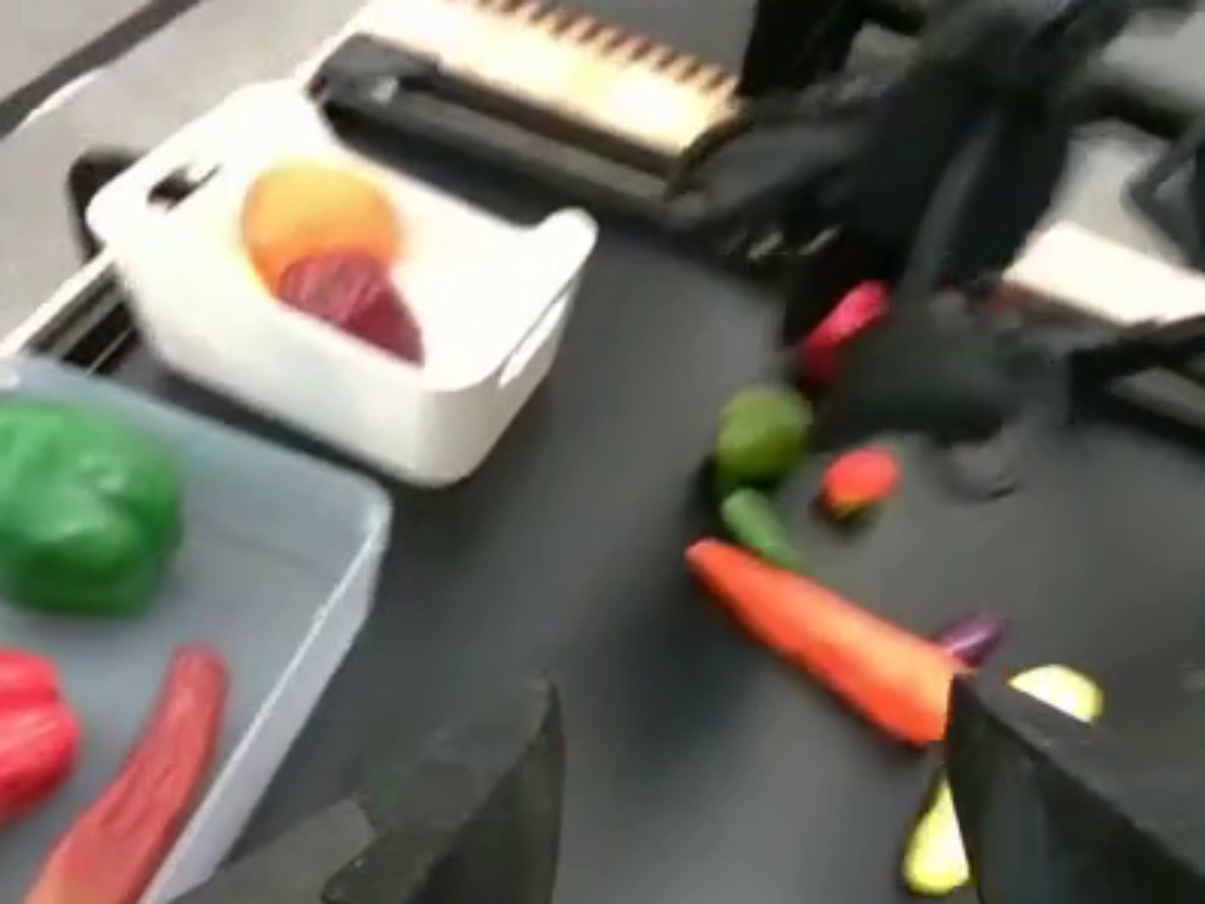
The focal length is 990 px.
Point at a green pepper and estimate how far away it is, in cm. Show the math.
Position in the image: (50, 486)
Edges: (7, 602), (95, 412)
Apparent size = √((95 - 7)² + (602 - 412)²) = 209 px
Actual size ≈ 7.9 cm
Depth = focal length × actual size / apparent size = 990 × 7.9 / 209 = 37.4 cm
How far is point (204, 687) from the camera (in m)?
0.36
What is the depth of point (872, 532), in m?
0.52
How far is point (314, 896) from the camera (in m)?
0.06
